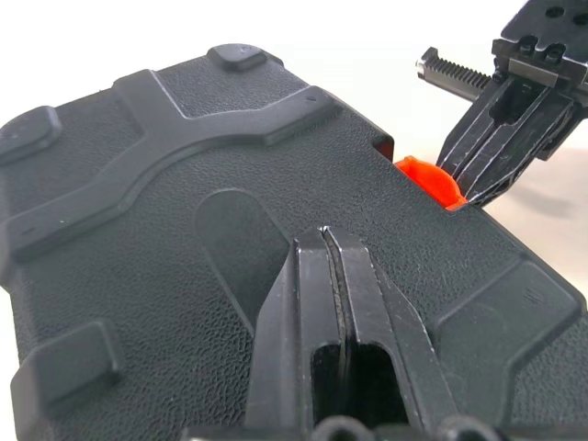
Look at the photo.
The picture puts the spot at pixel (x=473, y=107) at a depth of 0.149 meters.
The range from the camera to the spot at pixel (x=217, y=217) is 0.120 meters.
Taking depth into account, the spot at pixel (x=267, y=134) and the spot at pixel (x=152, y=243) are 0.058 meters apart.
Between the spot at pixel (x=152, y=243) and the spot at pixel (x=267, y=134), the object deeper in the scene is the spot at pixel (x=267, y=134).
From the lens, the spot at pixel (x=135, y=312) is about 0.101 meters away.
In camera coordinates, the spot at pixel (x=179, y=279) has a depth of 0.106 meters.
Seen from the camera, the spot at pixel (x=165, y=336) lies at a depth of 0.096 meters.
